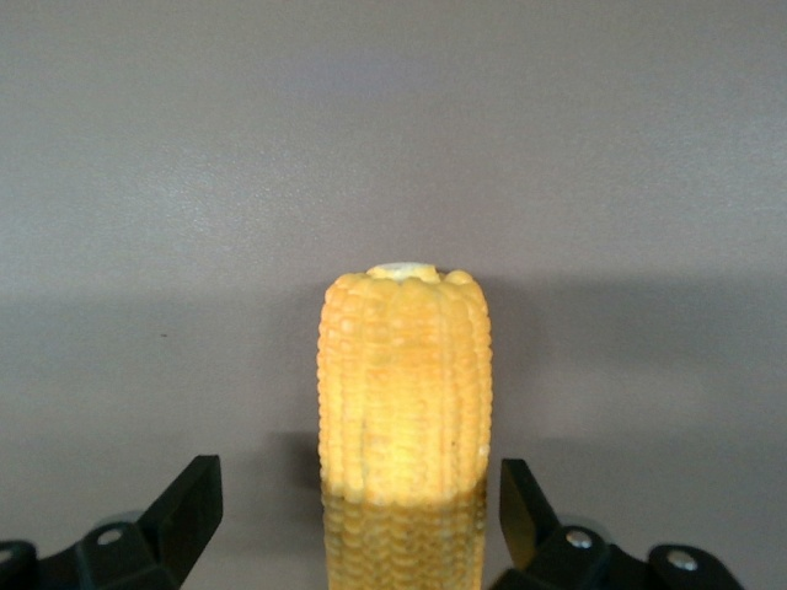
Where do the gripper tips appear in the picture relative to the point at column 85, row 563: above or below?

above

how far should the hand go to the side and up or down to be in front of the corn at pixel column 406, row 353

1.3cm to the right and 5.0cm up

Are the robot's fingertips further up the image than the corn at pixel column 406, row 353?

no

